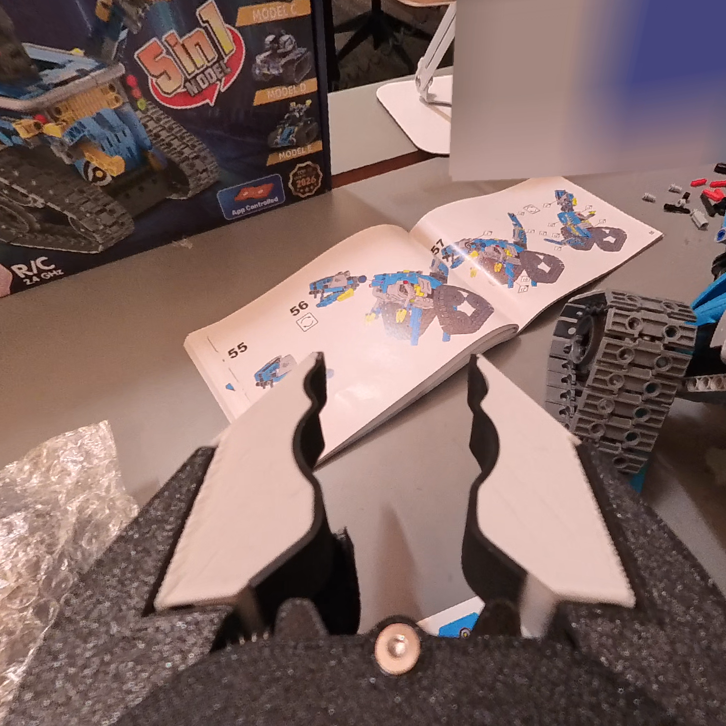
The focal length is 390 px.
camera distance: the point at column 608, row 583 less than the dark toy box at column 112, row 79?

yep

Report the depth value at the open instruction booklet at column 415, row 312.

approximately 25.0 centimeters

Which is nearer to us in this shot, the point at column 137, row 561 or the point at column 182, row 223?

the point at column 137, row 561

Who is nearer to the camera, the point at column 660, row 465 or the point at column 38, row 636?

the point at column 38, row 636

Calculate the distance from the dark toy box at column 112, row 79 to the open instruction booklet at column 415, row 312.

approximately 21.2 centimeters

